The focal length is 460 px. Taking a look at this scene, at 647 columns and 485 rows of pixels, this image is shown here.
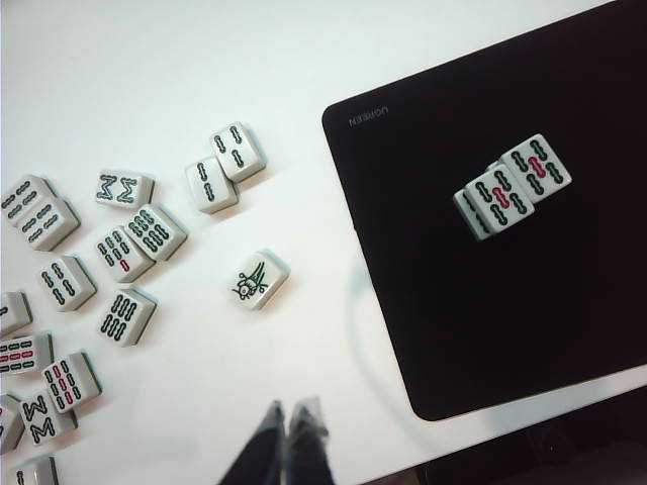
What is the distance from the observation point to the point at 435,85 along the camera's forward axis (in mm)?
401

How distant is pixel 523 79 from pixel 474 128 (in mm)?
57

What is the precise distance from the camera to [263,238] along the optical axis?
1.377 feet

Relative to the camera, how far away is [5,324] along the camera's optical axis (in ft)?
1.414

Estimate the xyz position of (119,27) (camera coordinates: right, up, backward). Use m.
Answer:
(-0.214, 0.218, -0.465)

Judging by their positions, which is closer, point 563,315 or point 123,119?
point 563,315

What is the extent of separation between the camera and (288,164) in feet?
1.384

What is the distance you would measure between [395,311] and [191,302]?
18.8 centimetres

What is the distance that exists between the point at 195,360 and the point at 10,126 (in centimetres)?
31.5

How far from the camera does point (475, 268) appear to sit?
382 millimetres

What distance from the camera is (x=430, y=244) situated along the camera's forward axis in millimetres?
390

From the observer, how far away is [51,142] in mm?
467

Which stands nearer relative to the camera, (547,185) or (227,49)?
(547,185)

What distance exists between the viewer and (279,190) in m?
0.421

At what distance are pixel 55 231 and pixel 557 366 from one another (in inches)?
18.02

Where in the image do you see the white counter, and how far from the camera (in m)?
(303, 80), 0.426 m

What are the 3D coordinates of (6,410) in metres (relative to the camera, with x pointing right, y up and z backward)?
(-0.300, -0.154, -0.422)

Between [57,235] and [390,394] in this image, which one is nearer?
[390,394]
